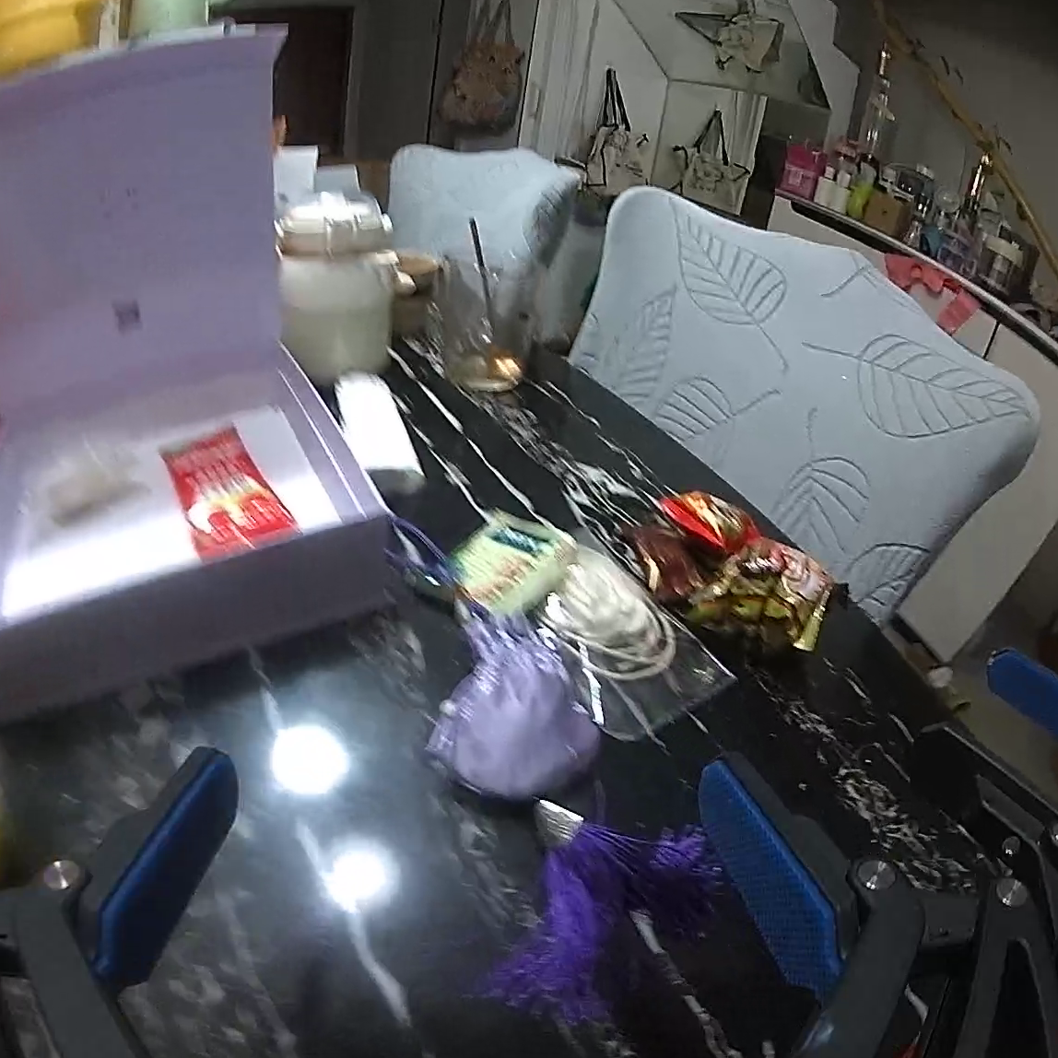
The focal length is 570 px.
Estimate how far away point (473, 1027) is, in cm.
15.0
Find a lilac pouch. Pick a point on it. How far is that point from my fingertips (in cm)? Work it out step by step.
Where the fingertips would meet: at (461, 738), depth ≈ 13.1 cm
Lilac pouch: at (513, 731), depth ≈ 20.1 cm
Forward = object depth - fingertip depth = 20.1 - 13.1 = 7.0 cm
Right of the fingertips ≈ 1.9 cm
Down from the fingertips ≈ 1.6 cm
Distance = √(forward² + right² + down²) = √(7.0² + 1.9² + 1.6²) = 7.4 cm
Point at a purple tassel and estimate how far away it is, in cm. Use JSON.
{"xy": [605, 876], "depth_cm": 18.2}
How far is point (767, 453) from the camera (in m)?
0.41
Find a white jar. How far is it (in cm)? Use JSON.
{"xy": [339, 269], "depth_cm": 35.1}
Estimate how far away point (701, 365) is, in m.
0.45
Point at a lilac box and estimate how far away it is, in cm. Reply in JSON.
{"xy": [120, 173], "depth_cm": 23.9}
